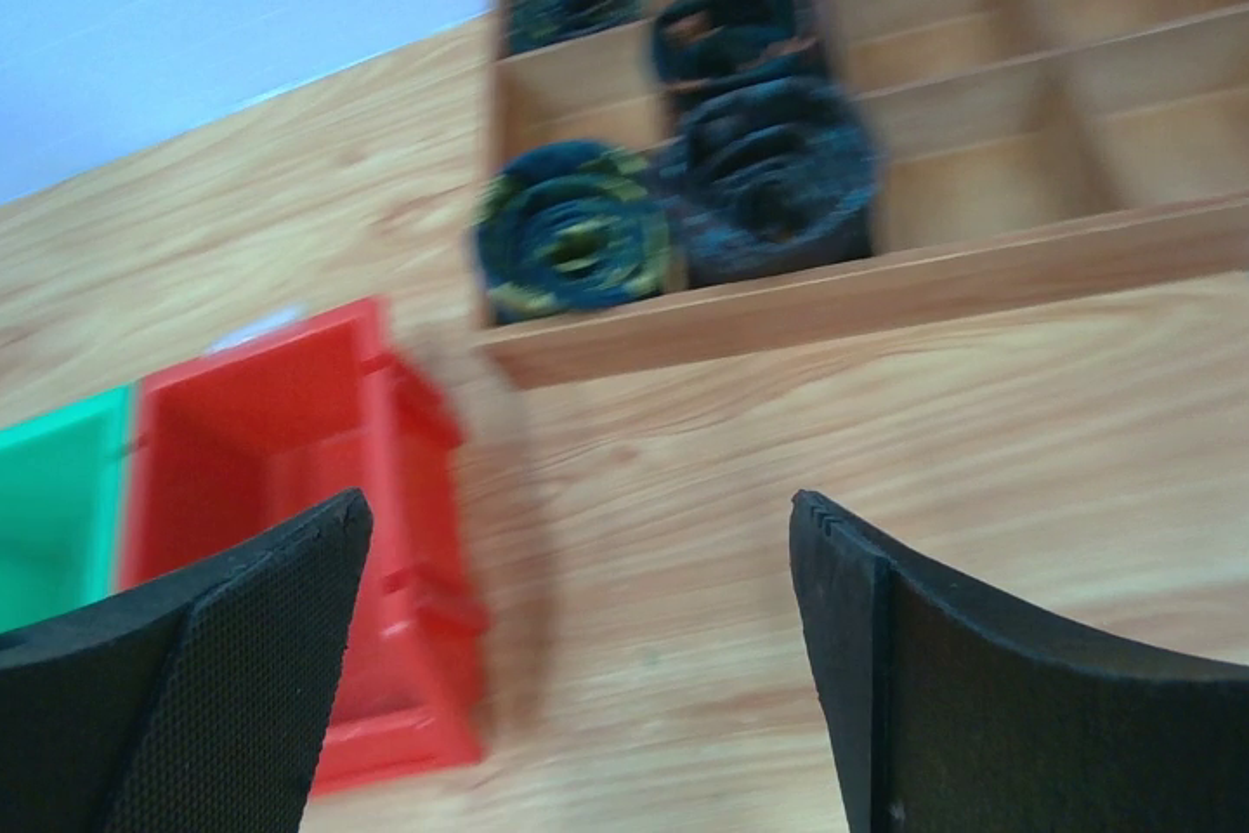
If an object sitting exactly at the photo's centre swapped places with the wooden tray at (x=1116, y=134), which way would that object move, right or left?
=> right
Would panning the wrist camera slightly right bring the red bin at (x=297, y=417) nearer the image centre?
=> no
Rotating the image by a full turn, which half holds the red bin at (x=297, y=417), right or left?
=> left
